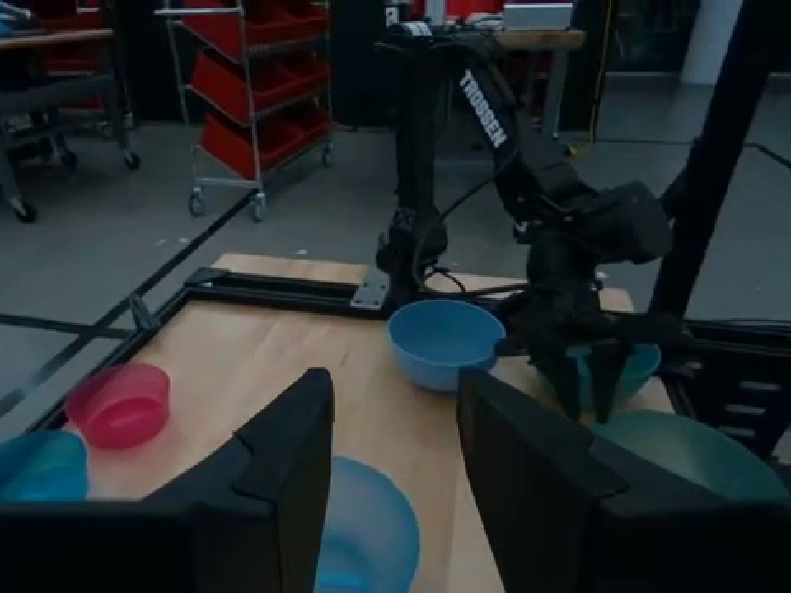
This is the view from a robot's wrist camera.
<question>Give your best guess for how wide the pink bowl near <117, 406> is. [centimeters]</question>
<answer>Approximately 11.6 centimeters.</answer>
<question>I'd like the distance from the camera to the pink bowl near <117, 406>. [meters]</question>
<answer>Approximately 0.661 meters.</answer>
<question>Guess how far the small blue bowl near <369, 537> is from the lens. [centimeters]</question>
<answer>Approximately 48.8 centimeters.</answer>
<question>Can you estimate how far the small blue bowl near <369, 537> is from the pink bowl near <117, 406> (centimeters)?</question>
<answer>Approximately 36.3 centimeters.</answer>
